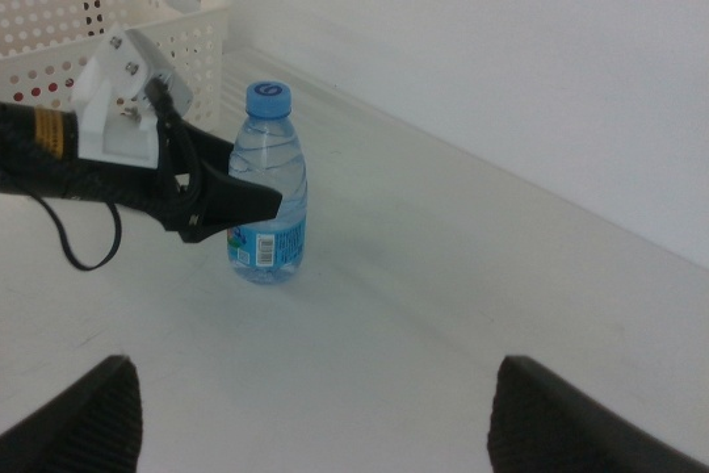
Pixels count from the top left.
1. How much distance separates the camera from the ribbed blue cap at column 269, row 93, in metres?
approximately 0.41 metres
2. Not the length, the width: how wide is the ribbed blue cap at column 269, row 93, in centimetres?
approximately 3 centimetres
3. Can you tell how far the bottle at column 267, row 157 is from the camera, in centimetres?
approximately 42 centimetres
